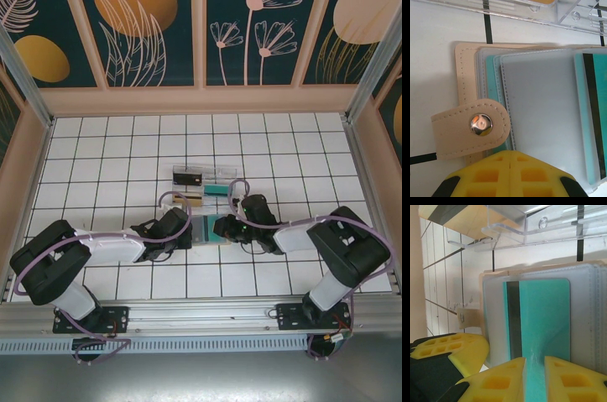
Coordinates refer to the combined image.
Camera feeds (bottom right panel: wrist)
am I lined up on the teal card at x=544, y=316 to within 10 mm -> no
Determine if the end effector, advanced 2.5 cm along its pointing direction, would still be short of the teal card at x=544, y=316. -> no
